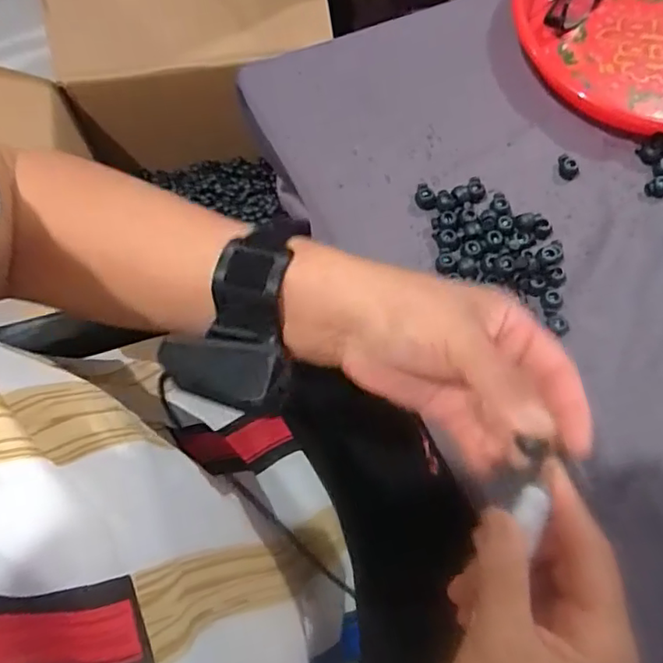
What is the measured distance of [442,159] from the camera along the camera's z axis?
459 millimetres

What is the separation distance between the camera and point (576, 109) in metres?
0.486

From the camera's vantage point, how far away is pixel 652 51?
51.2 centimetres

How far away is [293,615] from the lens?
0.316 metres

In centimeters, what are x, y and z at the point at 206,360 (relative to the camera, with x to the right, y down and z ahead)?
(-6.3, 1.5, 29.6)

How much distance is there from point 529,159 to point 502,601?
0.360 meters

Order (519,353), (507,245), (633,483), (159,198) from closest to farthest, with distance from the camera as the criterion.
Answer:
(519,353), (159,198), (633,483), (507,245)

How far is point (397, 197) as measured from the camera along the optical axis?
0.447 meters

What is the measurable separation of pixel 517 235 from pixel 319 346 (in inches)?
8.45

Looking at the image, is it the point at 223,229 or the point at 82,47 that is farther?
the point at 82,47

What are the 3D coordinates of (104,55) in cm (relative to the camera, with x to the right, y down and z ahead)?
(-32.4, -39.8, 86.6)

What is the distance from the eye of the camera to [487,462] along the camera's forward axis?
265 mm

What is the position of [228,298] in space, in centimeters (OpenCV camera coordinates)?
(-5.0, -1.6, 28.5)

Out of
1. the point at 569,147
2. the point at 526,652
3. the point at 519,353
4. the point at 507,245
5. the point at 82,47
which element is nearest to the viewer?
the point at 526,652

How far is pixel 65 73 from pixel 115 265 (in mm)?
713

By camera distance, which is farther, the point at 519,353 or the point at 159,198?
the point at 159,198

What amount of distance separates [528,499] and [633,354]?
0.683 feet

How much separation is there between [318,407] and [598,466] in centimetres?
22.2

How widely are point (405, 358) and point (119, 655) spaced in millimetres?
158

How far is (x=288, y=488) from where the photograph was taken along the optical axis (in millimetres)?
408

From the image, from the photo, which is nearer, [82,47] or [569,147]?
[569,147]

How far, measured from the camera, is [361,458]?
47.3 centimetres

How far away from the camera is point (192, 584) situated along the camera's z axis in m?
0.238
